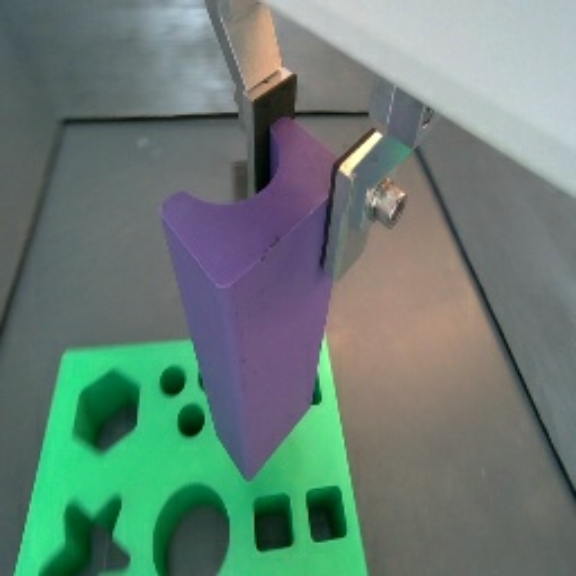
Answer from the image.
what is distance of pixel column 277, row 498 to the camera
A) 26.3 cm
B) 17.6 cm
A
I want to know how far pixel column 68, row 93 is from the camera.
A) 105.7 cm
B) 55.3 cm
B
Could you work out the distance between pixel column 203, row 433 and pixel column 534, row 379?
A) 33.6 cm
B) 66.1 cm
A
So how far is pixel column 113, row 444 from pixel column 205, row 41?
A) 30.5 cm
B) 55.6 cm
B
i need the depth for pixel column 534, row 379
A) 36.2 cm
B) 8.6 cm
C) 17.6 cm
A
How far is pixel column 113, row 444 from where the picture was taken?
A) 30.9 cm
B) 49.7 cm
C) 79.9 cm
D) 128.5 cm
A
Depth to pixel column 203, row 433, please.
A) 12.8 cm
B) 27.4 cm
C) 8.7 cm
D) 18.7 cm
B
